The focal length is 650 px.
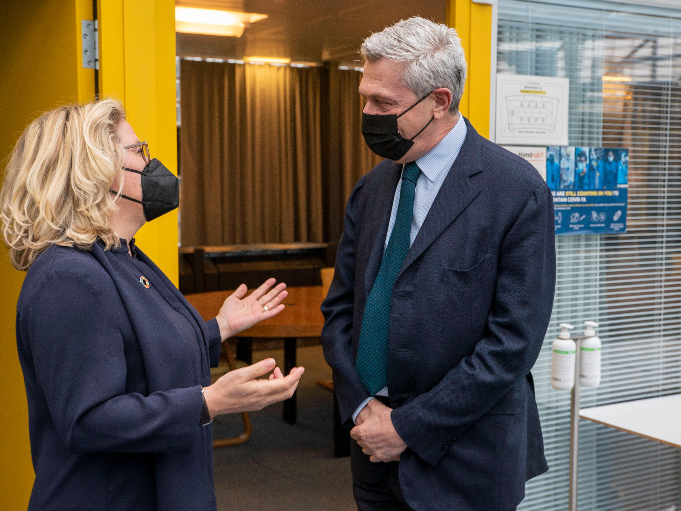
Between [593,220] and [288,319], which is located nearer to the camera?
[593,220]

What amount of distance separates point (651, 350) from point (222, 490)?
2253 mm

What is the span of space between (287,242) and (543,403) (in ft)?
19.4

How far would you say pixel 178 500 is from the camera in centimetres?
130

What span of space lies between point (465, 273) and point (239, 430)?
3350mm

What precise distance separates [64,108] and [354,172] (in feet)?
23.6

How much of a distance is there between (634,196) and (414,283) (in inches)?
57.1

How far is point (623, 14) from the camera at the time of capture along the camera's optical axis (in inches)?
96.7

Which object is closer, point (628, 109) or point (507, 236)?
point (507, 236)

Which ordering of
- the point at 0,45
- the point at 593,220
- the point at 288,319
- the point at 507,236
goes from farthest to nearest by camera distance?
the point at 288,319
the point at 593,220
the point at 0,45
the point at 507,236

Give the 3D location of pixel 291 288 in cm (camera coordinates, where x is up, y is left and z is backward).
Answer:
(-27, 40, -539)

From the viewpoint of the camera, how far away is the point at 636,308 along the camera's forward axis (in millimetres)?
2601

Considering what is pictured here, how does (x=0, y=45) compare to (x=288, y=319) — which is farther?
(x=288, y=319)

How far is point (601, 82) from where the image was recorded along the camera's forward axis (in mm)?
2454

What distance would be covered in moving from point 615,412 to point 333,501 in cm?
163

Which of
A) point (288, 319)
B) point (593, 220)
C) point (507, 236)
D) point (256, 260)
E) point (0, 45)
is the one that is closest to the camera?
point (507, 236)

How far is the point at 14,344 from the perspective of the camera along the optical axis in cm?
198

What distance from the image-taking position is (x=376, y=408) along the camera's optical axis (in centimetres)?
156

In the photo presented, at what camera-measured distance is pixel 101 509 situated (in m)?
1.25

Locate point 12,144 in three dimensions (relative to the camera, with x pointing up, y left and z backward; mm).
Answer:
(345, 1023, -2028)

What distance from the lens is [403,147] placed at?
1.59 metres

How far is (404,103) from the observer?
1.56 metres

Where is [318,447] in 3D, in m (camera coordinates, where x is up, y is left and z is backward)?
(-1.23, 0.14, -4.17)
